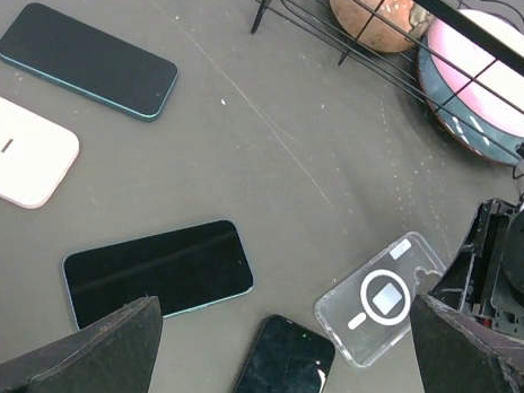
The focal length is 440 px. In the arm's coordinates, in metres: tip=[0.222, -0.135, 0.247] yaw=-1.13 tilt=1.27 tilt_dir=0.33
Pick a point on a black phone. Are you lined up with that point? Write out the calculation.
Black phone: pixel (191, 267)
Where the gripper would land if lowered straight down: (191, 374)
Error right in the picture ≈ -0.008 m
Error up in the picture ≈ 0.088 m
Picture right, in the arm's axes = (cos(yaw), sin(yaw)) = (cos(-1.13), sin(-1.13)) = (0.427, -0.904)
Picture up, in the arm's axes = (-sin(yaw), cos(yaw)) = (0.904, 0.427)
Move = error right × picture right + error up × picture up = -0.008 × (0.427, -0.904) + 0.088 × (0.904, 0.427) = (0.076, 0.045) m
New position = tip + move = (0.222, -0.135) + (0.076, 0.045) = (0.298, -0.090) m
Length of the move = √(0.076² + 0.045²) = 0.088 m
Lined up (within 0.02 m)? 0.088 ≥ 0.02, so no
